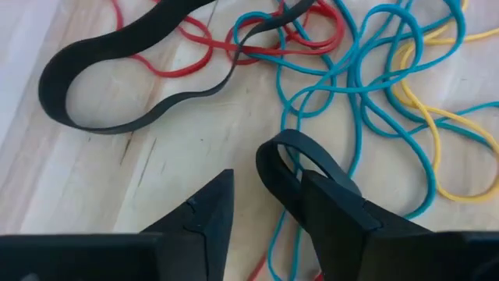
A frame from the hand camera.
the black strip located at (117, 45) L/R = Left
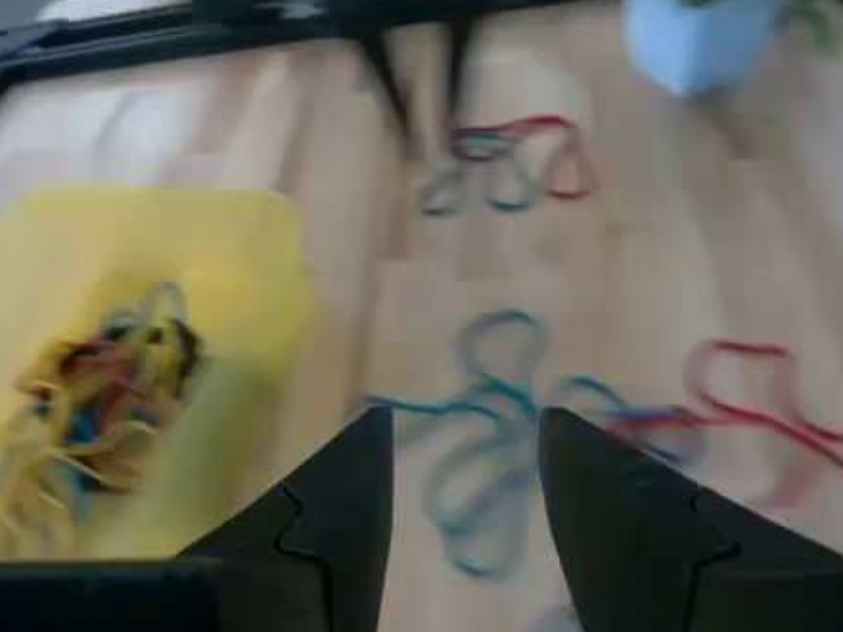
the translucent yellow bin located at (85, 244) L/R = Left
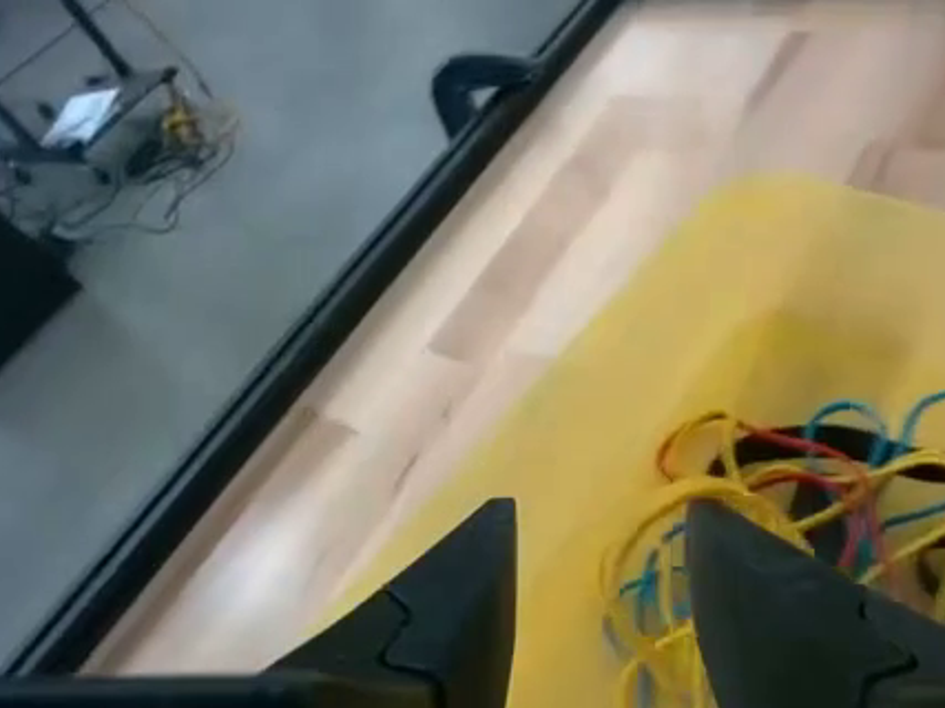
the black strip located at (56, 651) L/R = Left
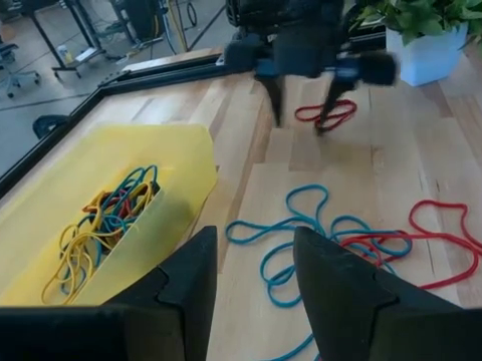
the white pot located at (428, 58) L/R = Right
